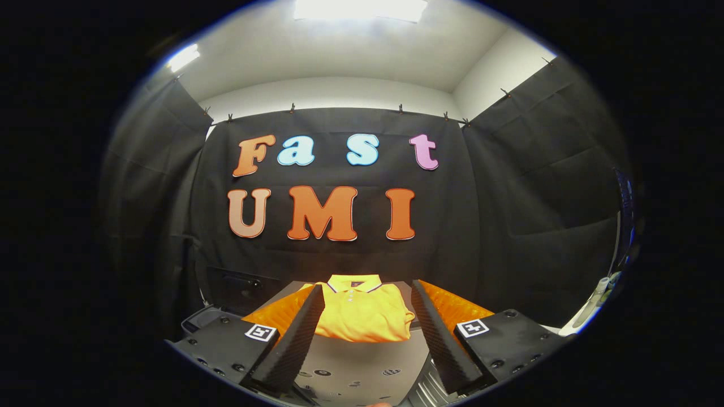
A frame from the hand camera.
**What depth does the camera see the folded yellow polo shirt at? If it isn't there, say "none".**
Approx. 33 centimeters.

